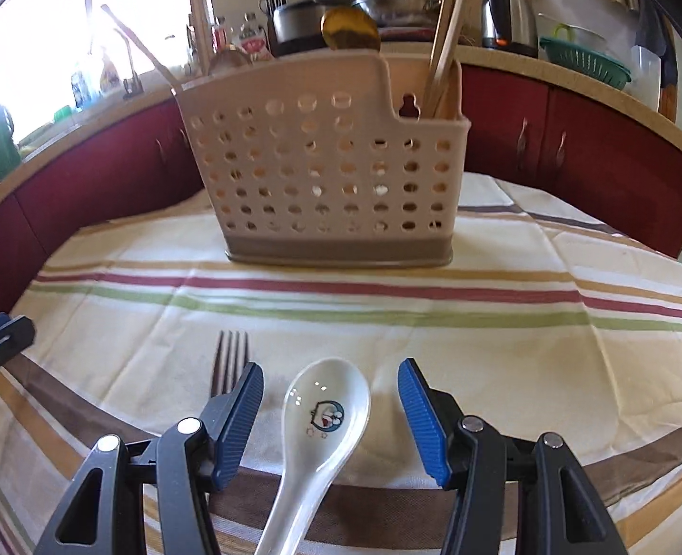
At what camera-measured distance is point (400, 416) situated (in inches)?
5.03

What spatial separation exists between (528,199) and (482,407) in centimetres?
30.6

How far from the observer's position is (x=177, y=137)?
56.8cm

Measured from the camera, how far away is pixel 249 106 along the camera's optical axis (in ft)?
0.46

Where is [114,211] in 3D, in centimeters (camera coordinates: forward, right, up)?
(51.6, -52.1, 16.4)

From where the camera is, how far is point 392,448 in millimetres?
116

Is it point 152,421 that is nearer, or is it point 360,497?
point 360,497

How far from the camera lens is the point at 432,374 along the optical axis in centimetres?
14.3

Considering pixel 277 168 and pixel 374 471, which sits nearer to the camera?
pixel 374 471

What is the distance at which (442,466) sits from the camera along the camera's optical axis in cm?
6.4

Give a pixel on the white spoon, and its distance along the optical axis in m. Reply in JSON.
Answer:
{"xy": [324, 418], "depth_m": 0.124}

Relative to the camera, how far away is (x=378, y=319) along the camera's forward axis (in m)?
0.17

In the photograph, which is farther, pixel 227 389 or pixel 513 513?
pixel 227 389

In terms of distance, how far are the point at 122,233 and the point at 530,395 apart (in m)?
0.45

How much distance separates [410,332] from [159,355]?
0.16 meters

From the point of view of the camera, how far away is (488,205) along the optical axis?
288 mm

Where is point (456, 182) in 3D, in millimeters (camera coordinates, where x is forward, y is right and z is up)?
(167, 73, 60)

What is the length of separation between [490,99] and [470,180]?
244mm
